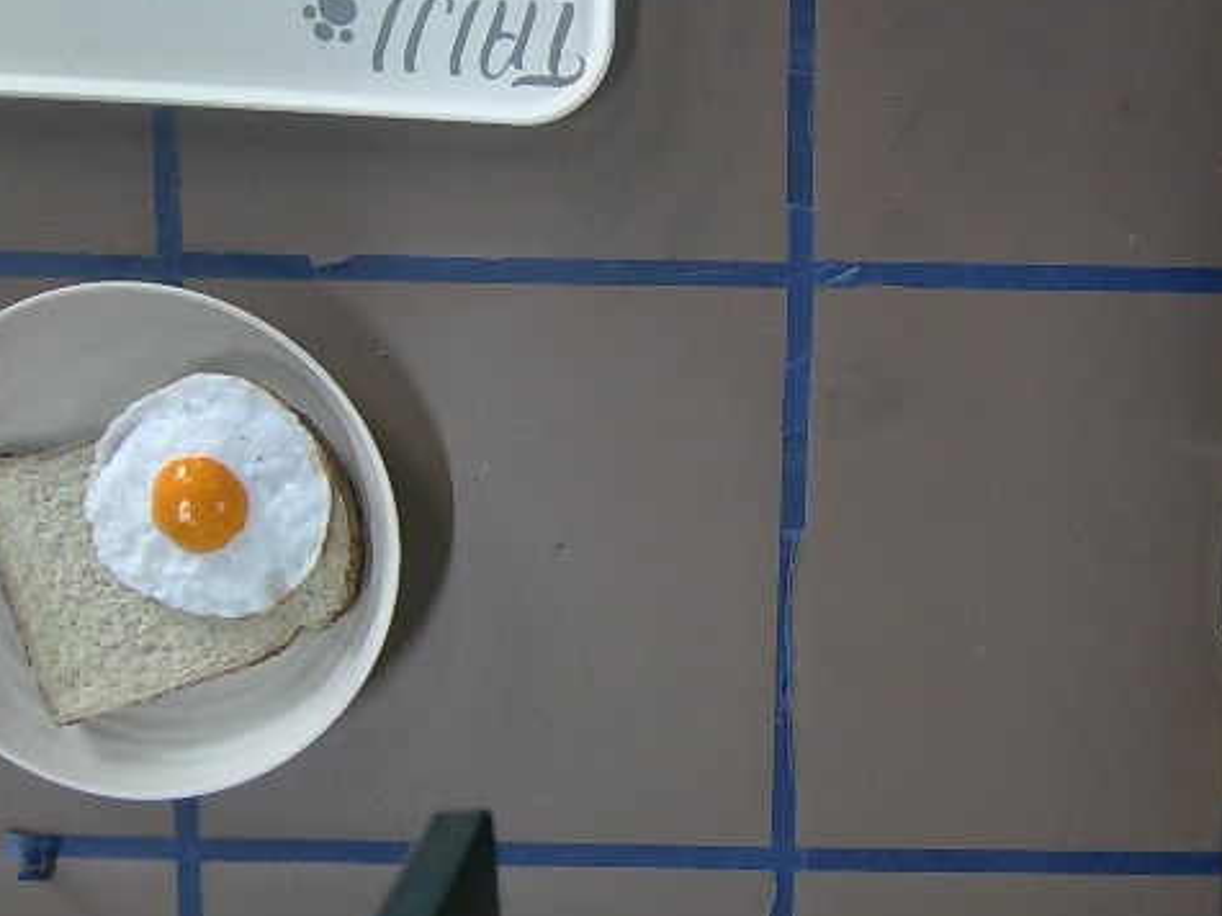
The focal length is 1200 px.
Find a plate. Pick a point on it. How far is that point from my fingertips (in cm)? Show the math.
Where the fingertips would meet: at (852, 829), depth: about 16.0 cm
Plate: at (52, 366), depth: about 45.5 cm
Ahead = object depth - fingertip depth = 45.5 - 16.0 = 29.5 cm
Right of the fingertips: about -28.3 cm
Down from the fingertips: about -7.0 cm
Straight-line distance = sqrt(ahead^2 + right^2 + down^2) = sqrt(29.5^2 + (-28.3)^2 + (-7.0)^2) = 41.5 cm
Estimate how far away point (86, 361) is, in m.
0.456
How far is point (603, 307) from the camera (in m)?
0.467
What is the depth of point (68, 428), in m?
0.466
